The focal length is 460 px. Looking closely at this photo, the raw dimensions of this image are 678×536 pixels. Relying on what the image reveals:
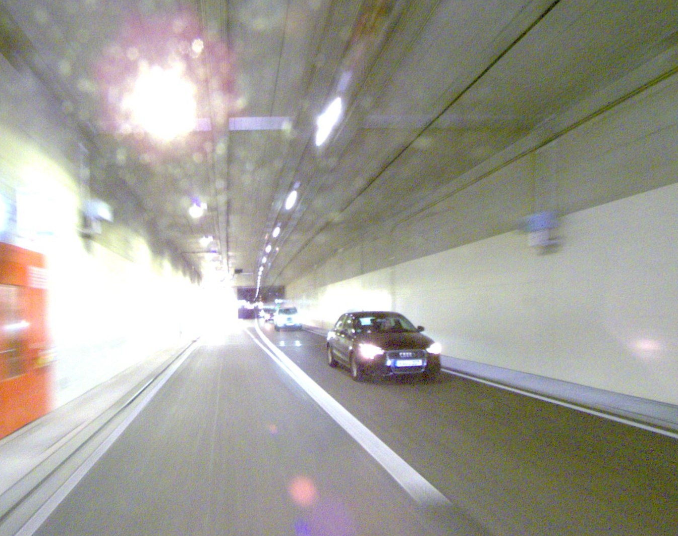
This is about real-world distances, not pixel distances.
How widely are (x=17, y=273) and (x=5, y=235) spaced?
1.89 feet

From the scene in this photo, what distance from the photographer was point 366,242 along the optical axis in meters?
22.0

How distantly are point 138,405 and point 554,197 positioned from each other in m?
8.58

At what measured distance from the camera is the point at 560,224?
9.60 meters

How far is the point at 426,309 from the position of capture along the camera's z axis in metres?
15.5

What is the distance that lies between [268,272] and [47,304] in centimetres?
3905

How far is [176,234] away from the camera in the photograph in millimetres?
19413

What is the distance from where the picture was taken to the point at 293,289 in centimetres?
5821

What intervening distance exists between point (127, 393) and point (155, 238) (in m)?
9.46

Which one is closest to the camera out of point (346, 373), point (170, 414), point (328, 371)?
point (170, 414)

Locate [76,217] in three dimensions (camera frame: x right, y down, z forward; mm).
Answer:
(-4770, -972, 7669)

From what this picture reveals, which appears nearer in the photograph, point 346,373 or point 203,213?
point 346,373

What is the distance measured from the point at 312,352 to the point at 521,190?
330 inches

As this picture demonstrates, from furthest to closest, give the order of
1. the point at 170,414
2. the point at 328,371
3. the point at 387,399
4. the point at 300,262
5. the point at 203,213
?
the point at 300,262, the point at 203,213, the point at 328,371, the point at 387,399, the point at 170,414

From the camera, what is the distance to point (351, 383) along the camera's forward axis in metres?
9.81

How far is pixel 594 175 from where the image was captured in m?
8.82

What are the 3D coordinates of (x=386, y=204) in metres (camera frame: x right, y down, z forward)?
(1.36, -2.04, 16.17)

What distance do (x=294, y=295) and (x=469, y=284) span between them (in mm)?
45696

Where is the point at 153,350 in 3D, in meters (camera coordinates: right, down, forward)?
(-6.77, 2.95, 15.55)

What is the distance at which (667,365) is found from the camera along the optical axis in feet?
24.3

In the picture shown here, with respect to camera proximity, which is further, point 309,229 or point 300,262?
point 300,262

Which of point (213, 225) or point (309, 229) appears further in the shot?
point (309, 229)

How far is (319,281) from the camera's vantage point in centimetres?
3554
